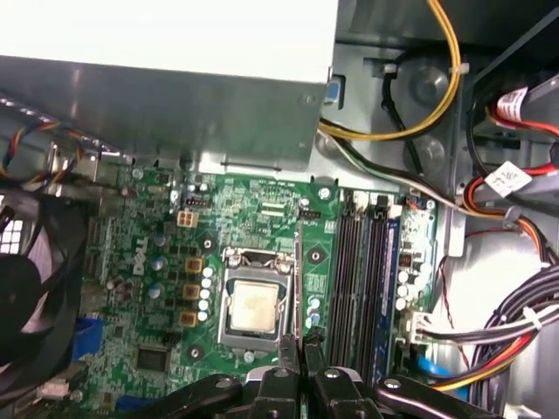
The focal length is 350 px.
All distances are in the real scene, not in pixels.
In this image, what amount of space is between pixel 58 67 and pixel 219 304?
6.61 inches

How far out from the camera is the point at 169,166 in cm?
25.5

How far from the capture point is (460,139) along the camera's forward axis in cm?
24.4

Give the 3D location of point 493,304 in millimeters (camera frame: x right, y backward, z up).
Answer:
(155, -247, -65)

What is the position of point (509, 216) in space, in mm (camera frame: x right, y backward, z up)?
(137, -203, -1)

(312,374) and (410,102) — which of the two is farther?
(410,102)

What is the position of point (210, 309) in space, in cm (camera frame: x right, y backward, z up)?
(-4.7, -23.7, -6.5)

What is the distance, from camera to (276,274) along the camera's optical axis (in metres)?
0.233

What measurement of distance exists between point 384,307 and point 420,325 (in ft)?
0.075

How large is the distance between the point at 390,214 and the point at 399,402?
0.142 m

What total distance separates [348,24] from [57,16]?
18.7 cm

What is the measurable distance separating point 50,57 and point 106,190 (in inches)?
5.07

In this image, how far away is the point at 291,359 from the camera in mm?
123

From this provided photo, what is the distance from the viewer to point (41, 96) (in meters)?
0.140

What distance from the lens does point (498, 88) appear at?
18.8 cm

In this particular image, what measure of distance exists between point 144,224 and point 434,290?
0.681 feet

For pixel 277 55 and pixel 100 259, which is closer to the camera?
pixel 277 55

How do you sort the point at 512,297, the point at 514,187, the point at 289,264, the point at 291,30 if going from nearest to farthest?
the point at 291,30 → the point at 514,187 → the point at 512,297 → the point at 289,264

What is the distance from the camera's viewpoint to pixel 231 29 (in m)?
0.101

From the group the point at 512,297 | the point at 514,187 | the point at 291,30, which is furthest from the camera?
the point at 512,297

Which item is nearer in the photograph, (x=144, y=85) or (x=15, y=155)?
(x=144, y=85)

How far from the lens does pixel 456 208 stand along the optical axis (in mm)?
225

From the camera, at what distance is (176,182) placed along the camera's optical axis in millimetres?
244
